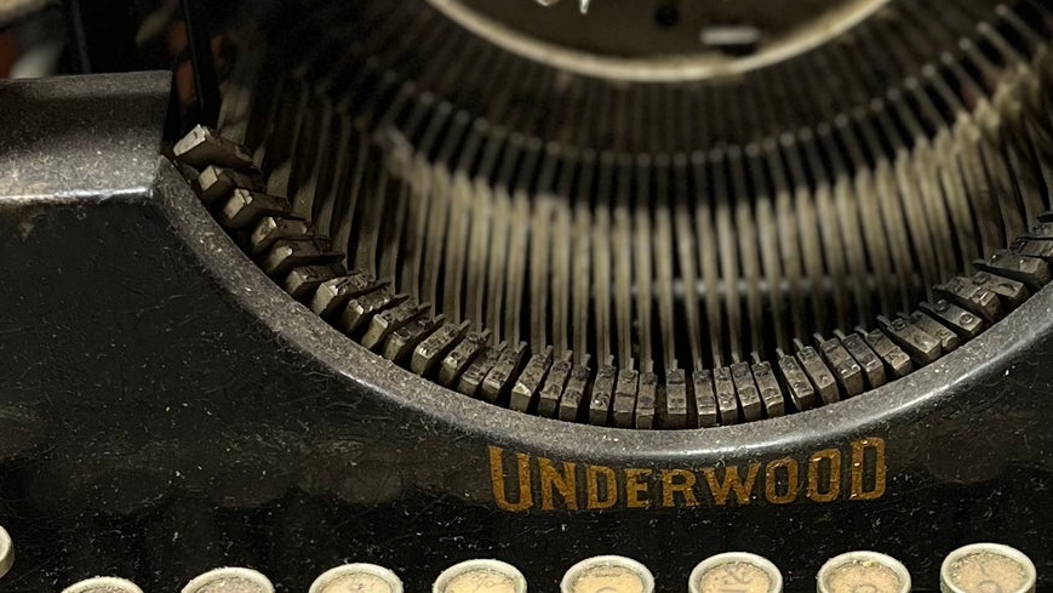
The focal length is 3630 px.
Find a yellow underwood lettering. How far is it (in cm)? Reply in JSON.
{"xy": [688, 479], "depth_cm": 50.1}
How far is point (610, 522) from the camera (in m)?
0.50
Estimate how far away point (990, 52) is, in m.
0.54
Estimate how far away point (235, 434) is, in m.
0.50
